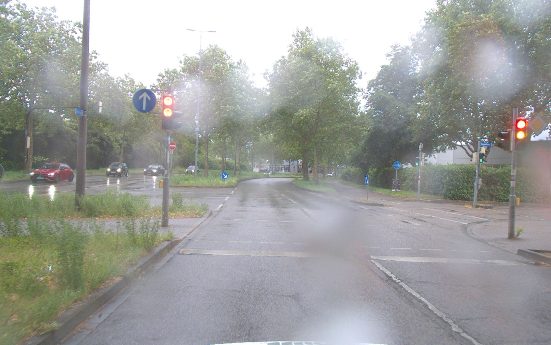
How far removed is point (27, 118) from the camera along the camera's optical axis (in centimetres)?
4138

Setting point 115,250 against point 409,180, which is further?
point 409,180

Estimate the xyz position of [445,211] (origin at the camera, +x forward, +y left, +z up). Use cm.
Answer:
(2211, -788, -188)

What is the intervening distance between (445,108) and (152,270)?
33.4m

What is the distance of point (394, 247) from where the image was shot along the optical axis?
1004cm

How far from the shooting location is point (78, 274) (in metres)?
5.26

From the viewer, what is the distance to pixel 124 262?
6384 millimetres

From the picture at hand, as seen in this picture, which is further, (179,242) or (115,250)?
(179,242)

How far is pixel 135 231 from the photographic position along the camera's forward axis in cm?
788

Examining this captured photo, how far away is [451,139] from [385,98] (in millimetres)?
7839

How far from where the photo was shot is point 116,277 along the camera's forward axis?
574cm

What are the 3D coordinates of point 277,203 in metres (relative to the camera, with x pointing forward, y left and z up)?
(21.15, 0.09, -1.46)

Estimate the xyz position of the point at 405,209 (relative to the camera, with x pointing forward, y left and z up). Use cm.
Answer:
(2193, -594, -179)

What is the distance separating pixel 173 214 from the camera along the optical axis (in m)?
14.0

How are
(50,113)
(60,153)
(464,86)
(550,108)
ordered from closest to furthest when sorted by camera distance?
(550,108)
(464,86)
(50,113)
(60,153)

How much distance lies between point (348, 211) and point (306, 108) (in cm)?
2490

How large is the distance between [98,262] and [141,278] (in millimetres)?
747

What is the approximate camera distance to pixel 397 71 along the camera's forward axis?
50.0 m

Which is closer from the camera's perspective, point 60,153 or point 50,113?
point 50,113

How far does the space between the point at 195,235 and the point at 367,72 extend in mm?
40178

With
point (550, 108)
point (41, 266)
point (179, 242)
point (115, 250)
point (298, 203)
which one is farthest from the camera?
point (550, 108)

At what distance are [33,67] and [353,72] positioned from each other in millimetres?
27528

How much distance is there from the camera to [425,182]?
38438 millimetres
